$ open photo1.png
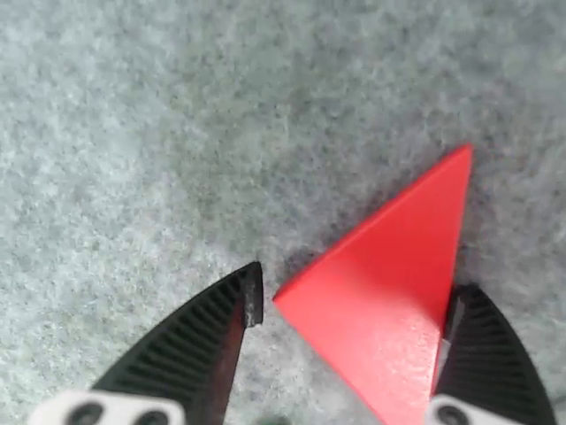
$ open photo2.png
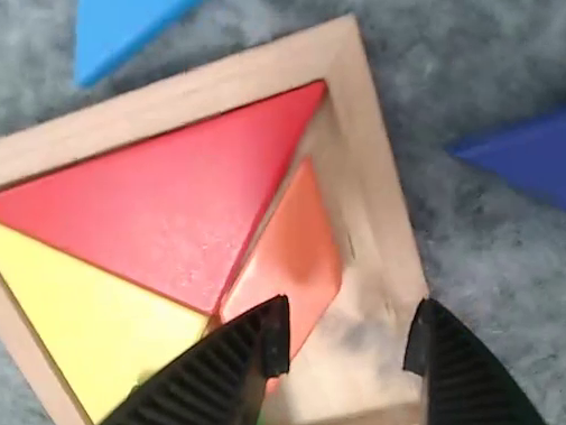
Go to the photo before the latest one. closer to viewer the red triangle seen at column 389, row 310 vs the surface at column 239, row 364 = red triangle seen at column 389, row 310
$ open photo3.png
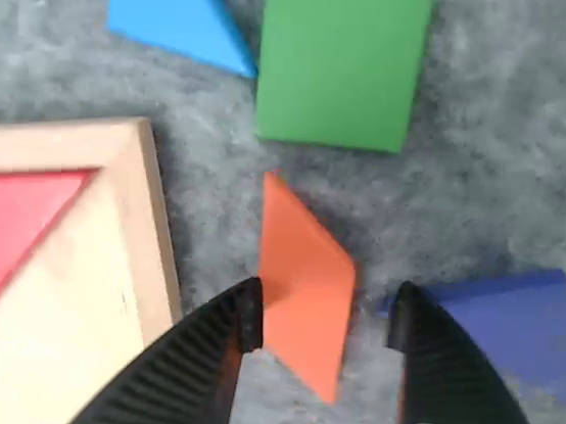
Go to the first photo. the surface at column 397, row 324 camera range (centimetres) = 10.9
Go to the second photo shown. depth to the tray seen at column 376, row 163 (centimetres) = 11.9
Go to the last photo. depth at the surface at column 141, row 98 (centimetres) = 11.7
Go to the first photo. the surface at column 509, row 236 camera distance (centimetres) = 10.4
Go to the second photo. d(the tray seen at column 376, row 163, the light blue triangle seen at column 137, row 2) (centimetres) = 6.3
